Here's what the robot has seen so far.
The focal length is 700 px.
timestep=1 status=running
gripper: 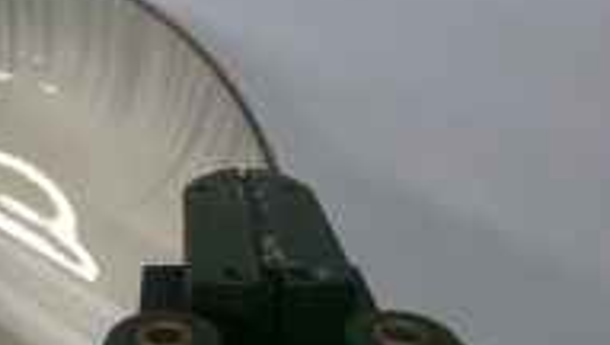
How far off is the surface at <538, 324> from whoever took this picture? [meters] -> roughly 0.136 meters
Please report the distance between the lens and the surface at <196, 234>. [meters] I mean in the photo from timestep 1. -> roughly 0.092 meters
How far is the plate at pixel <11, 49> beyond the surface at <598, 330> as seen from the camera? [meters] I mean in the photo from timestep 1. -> roughly 0.021 meters
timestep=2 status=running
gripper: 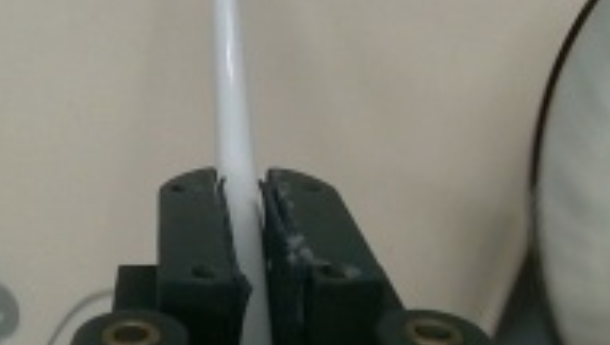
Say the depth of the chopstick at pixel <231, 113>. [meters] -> roughly 0.146 meters
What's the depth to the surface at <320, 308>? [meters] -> roughly 0.082 meters
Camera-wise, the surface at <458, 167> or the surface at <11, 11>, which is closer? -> the surface at <458, 167>
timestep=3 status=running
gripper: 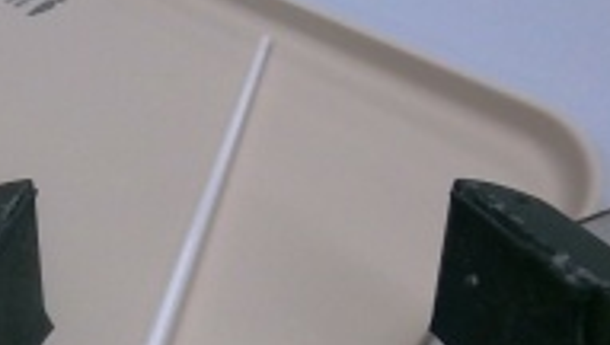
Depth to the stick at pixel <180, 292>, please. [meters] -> roughly 0.215 meters
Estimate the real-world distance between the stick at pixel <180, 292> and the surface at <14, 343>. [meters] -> roughly 0.131 meters
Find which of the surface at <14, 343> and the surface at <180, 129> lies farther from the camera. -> the surface at <180, 129>
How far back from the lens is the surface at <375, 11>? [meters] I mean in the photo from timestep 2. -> roughly 0.180 meters
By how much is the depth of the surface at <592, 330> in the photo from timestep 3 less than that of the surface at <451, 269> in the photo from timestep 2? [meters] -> 0.068 meters
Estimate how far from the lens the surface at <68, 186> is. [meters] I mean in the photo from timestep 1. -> roughly 0.145 meters
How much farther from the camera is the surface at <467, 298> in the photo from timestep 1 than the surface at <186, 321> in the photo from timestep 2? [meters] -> 0.058 meters
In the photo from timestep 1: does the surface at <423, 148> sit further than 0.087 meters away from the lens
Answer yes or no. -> yes
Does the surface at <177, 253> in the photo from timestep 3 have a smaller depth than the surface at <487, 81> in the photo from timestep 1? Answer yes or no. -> no
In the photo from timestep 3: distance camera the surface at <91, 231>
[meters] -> roughly 0.237 meters
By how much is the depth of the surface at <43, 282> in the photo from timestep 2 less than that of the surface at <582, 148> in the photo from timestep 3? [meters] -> 0.062 meters
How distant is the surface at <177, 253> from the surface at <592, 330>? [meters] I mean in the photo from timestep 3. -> roughly 0.163 meters
